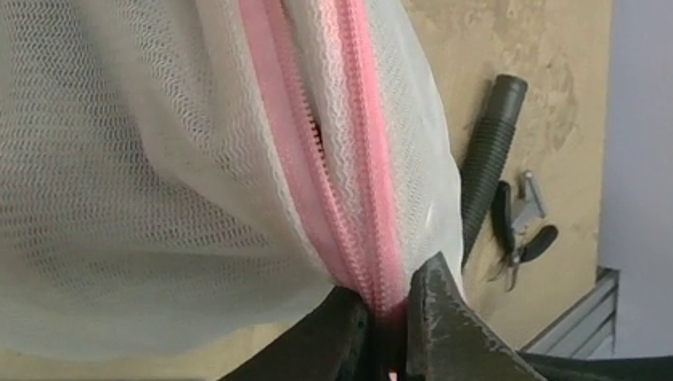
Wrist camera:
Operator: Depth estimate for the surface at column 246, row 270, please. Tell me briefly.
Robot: 13.7 centimeters from the camera.
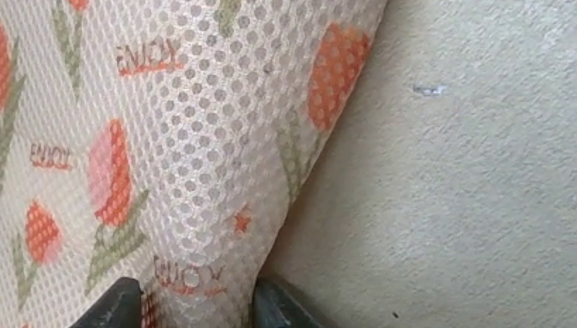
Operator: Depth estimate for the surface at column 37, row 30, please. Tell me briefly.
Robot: 16.3 centimeters from the camera.
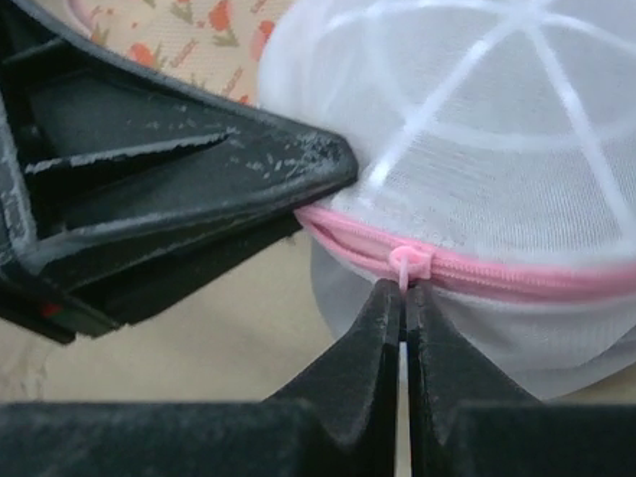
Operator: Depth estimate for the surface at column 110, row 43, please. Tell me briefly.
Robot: 43.1 centimeters from the camera.
